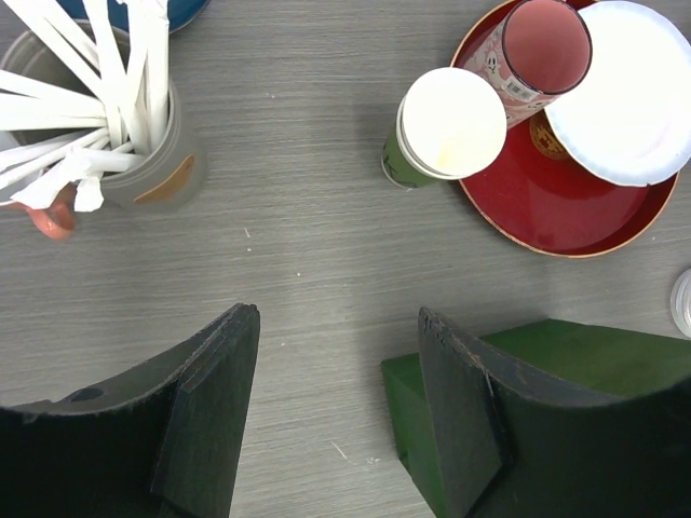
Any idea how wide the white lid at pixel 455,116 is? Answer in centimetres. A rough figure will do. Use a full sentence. The white lid at pixel 455,116 is approximately 9 cm in width.
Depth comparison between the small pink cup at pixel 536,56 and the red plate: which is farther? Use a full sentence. Out of the small pink cup at pixel 536,56 and the red plate, the one further from the camera is the red plate.
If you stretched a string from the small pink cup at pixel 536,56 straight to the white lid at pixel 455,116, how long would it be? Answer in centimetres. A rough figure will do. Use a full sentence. A straight line from the small pink cup at pixel 536,56 to the white lid at pixel 455,116 would be 10 cm long.
